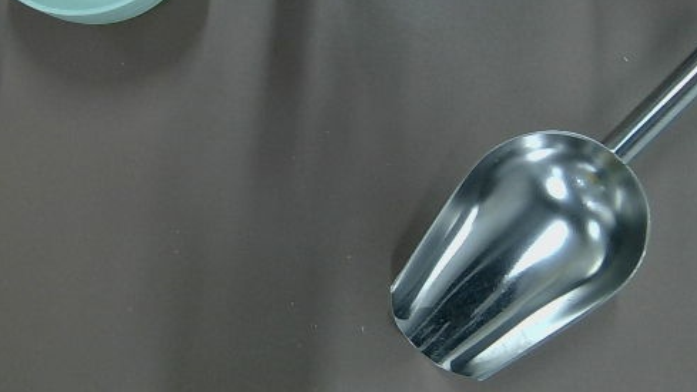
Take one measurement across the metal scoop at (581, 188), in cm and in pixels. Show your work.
Real size ≈ 8.4 cm
Endpoints: (545, 132), (635, 269)
Size in the image = sqrt((635 - 545)^2 + (269 - 132)^2) = 164 px
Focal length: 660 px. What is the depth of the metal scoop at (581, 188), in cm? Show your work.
Distance = focal length * real size / size in the image = 660 * 8.4 / 164 = 33.8 cm
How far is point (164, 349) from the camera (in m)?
0.394
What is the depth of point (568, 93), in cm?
39.5
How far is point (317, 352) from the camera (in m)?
0.385
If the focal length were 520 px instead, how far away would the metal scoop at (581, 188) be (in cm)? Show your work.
Distance = focal length * real size / size in the image = 520 * 8.4 / 164 = 26.6 cm
